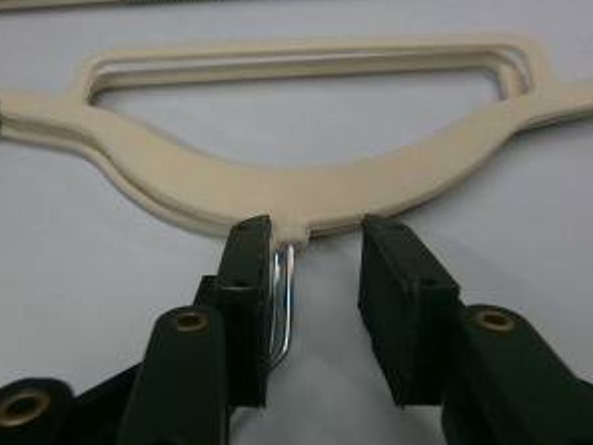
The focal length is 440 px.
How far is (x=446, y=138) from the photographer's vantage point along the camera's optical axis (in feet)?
0.420

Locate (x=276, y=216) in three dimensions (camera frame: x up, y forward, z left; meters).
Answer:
(0.002, 0.115, 0.005)

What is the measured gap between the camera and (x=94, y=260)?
0.408 feet

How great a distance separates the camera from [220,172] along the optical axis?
12.7cm

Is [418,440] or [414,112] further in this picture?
[414,112]

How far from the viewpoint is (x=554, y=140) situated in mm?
133

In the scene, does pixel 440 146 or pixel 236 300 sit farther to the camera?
pixel 440 146

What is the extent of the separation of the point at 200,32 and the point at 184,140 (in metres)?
0.056

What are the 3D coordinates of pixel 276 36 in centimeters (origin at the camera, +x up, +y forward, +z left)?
(7.2, 16.7, 0.8)

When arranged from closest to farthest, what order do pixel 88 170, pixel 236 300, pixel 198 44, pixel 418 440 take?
pixel 236 300
pixel 418 440
pixel 88 170
pixel 198 44

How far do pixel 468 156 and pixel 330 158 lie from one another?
0.130 feet

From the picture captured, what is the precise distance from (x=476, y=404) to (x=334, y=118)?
0.103 m

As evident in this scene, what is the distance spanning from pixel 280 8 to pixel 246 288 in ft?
0.471

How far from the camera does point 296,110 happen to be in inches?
5.81

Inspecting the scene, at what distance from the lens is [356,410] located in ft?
0.326

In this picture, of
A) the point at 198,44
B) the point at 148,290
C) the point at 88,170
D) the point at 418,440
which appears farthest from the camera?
the point at 198,44

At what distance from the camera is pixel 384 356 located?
0.273 feet

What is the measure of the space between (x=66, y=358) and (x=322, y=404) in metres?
0.067

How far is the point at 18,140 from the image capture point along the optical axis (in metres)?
0.151

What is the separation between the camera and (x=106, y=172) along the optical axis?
0.451 ft

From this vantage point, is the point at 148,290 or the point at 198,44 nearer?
the point at 148,290

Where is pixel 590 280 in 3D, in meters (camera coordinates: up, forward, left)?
(-0.015, 0.111, -0.073)

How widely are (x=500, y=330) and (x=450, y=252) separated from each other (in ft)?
0.173
